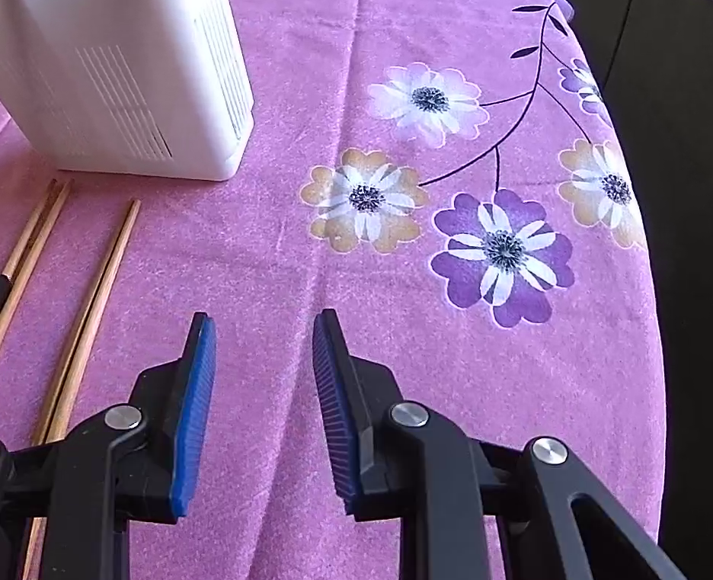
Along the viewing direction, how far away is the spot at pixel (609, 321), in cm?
20.0

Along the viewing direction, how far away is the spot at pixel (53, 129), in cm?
20.8

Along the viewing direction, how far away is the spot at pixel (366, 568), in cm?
15.8

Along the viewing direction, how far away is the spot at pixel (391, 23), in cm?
30.4

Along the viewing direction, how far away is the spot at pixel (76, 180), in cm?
24.4

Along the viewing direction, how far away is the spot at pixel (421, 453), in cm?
7.6

